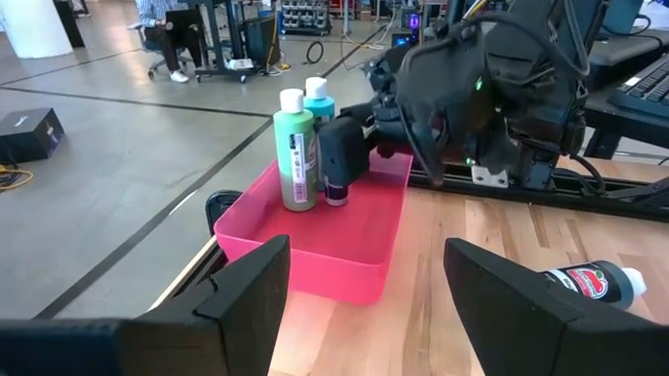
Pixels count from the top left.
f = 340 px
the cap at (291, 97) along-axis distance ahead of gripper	12.6 in
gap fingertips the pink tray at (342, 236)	12.9 in
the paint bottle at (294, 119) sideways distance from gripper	2.5 in left
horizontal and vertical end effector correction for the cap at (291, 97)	2.6 in left / 0.9 in up
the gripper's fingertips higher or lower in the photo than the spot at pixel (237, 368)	higher
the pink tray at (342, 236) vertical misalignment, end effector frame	5.8 in down
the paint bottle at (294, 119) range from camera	16.0 in
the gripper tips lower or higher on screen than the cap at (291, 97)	lower
